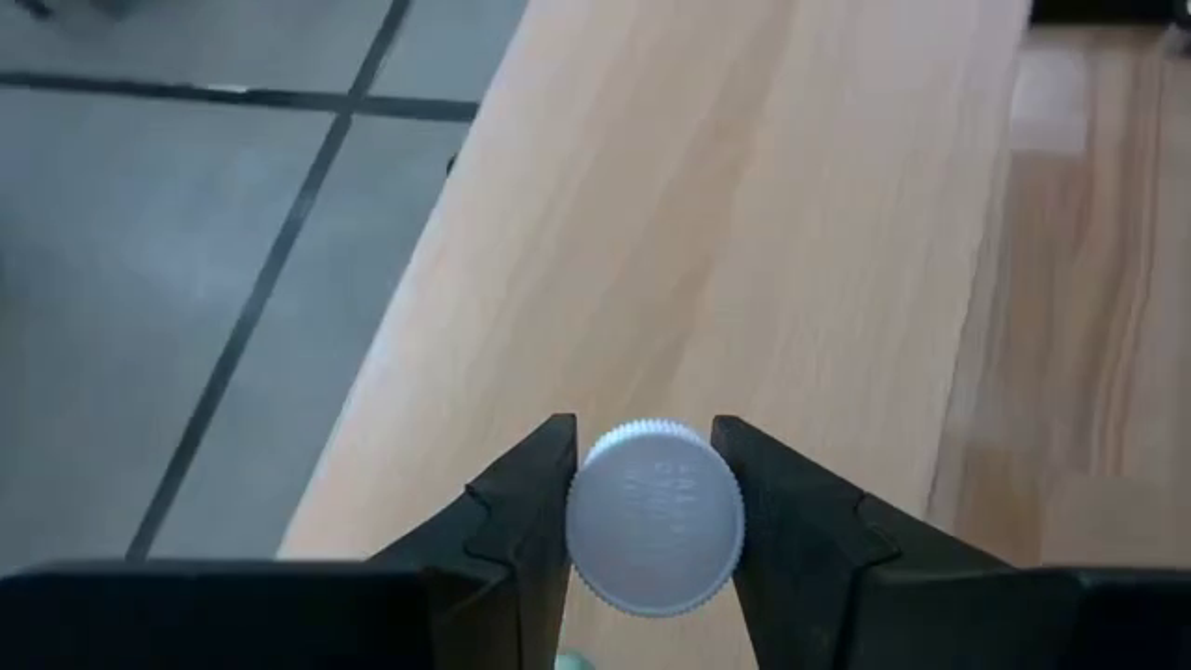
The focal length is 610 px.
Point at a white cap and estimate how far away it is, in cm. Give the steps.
Pixel: (655, 505)
Opposite edges: (655, 419), (655, 615)
Apparent size = 615 - 419 = 196 px
True size: about 2.7 cm
Distance from the camera = focal length * true size / apparent size = 610 * 2.7 / 196 = 8.4 cm
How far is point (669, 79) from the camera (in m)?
0.218
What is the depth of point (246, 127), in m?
1.847
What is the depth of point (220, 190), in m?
1.787
